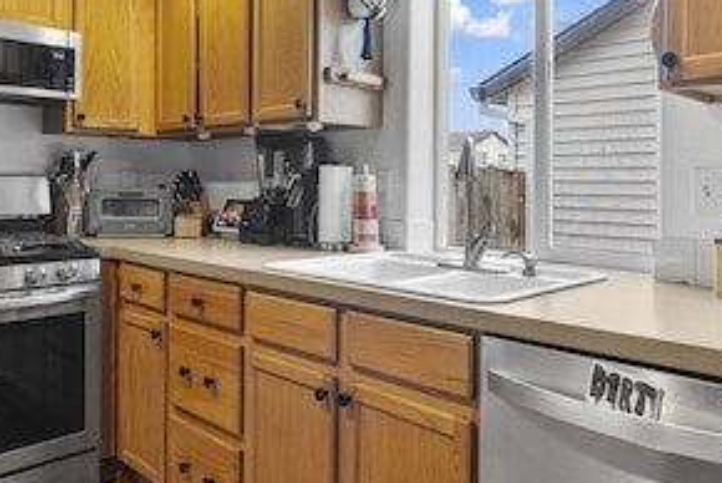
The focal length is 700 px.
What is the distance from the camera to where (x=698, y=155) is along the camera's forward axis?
178 cm

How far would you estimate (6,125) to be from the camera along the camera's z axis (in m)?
3.11

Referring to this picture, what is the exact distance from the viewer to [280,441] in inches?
78.2

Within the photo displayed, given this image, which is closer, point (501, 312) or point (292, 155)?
point (501, 312)

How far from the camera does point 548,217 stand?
7.26ft

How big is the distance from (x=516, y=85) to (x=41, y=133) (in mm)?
2121

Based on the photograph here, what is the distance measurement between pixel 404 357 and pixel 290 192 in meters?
1.31

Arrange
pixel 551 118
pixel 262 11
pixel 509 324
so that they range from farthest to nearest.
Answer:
pixel 262 11 > pixel 551 118 > pixel 509 324

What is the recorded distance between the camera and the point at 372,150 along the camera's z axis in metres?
2.71

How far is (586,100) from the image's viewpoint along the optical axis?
212 cm

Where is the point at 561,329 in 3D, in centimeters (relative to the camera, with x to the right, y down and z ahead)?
(38, 16, 130)

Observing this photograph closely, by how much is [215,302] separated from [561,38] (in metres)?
1.38

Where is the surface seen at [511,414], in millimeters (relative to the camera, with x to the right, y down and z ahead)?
(304, 336, 1391)

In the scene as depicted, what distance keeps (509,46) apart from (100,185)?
80.8 inches

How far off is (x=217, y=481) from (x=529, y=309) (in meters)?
1.26

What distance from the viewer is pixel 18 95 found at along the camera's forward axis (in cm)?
281

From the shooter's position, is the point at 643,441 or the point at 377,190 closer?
the point at 643,441

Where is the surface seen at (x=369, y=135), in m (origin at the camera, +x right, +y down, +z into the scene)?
(0.05, -0.42, 2.72)

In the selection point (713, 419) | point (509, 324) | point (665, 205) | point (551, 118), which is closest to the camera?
point (713, 419)

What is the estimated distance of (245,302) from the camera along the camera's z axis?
2087mm

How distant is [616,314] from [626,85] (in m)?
0.93

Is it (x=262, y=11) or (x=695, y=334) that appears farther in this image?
(x=262, y=11)

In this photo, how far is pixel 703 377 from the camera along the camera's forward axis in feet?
3.69
